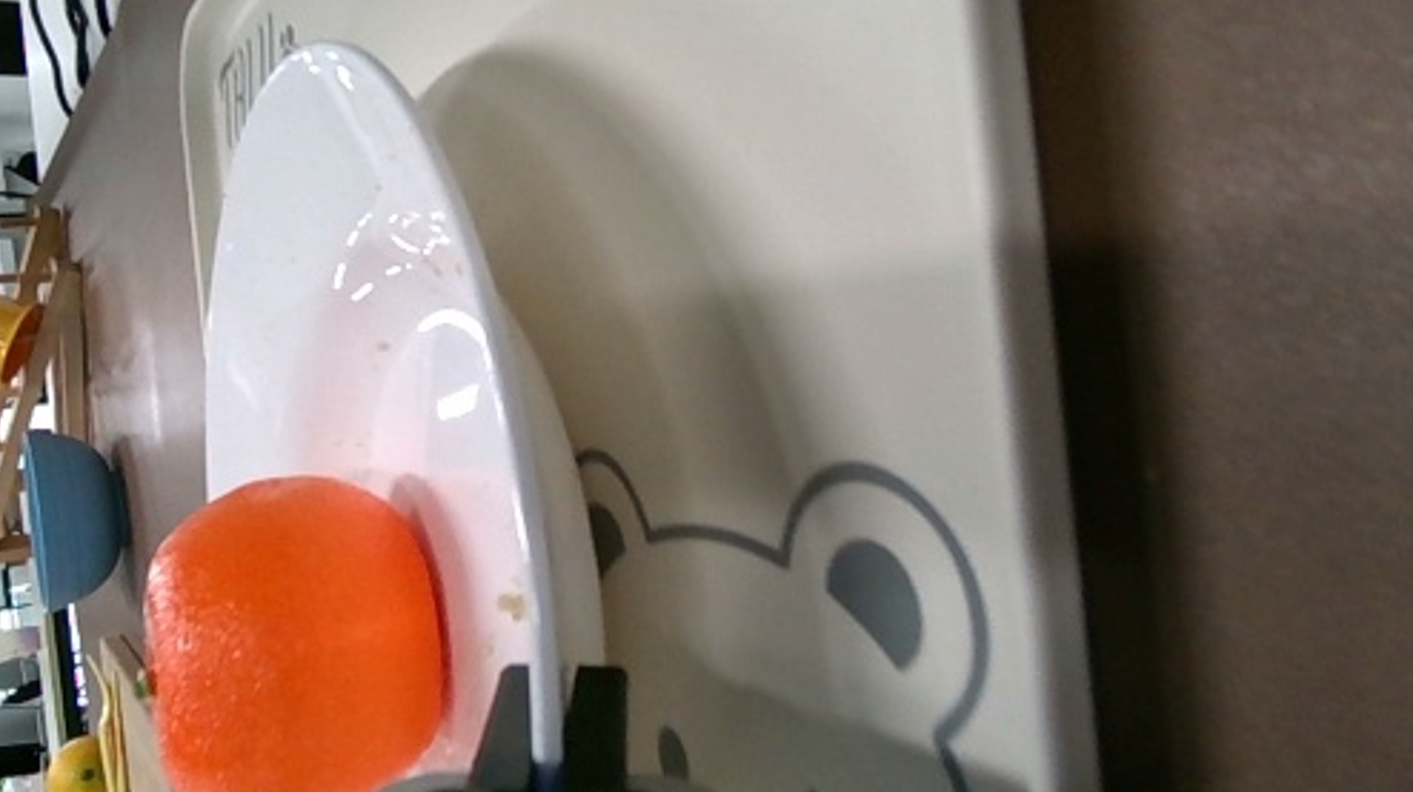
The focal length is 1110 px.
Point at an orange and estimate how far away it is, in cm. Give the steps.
Location: (296, 630)
Edge pixels: (153, 666), (440, 638)
Span in the image = sqrt((440 - 153)^2 + (666 - 638)^2) = 288 px
Physical span ≈ 5.5 cm
Distance = focal length * physical span / span in the image = 1110 * 5.5 / 288 = 21.2 cm
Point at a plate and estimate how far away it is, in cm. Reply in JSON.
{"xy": [370, 364], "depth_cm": 26.2}
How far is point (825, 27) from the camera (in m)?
0.143
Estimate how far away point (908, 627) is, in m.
0.136
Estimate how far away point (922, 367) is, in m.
0.133
